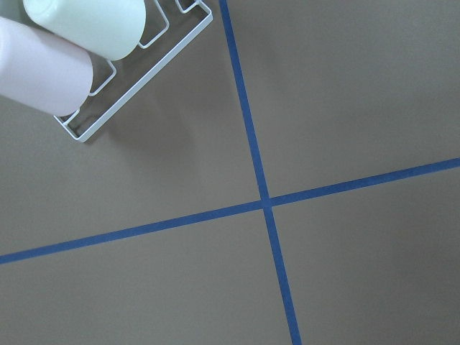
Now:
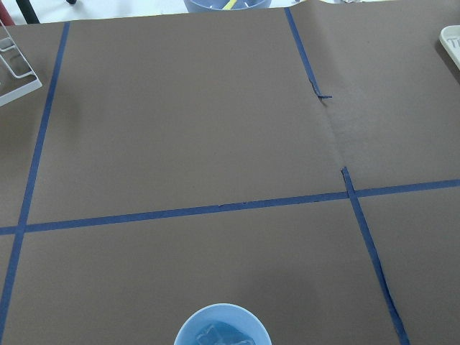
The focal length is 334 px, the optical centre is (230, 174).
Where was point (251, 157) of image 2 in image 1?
out of view
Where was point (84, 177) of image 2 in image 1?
[310, 136]
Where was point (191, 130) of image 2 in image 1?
[418, 60]
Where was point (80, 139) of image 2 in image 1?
[288, 89]
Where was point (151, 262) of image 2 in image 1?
[415, 226]
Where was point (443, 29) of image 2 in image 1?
out of view
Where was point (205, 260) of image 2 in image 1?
out of view
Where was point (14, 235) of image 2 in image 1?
[261, 210]
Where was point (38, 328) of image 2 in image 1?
[324, 297]
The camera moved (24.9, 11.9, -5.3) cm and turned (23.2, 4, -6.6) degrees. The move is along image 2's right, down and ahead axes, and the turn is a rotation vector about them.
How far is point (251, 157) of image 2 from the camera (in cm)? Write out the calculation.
In image 1: out of view, so can't triangulate
Estimated depth ≈ 44.8 cm
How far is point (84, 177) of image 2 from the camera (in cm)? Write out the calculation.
In image 1: (310, 136)
Lens distortion: small
Corrected for the turn = (310, 136) rotated by (-23.2, -4, 6.6) degrees = (284, 282)
Disparity in x = 284 − 84 = 200 px
Pixels from centre = 284 − 230 = 54 px
Depth = (focal length × move right − pixels from centre × move ahead) / disparity = (334 × 24.9 − 54 × (-5.3)) / 200 = (8316.6 − (-286.2)) / 200 = 8602.8 / 200 = 43.0 cm
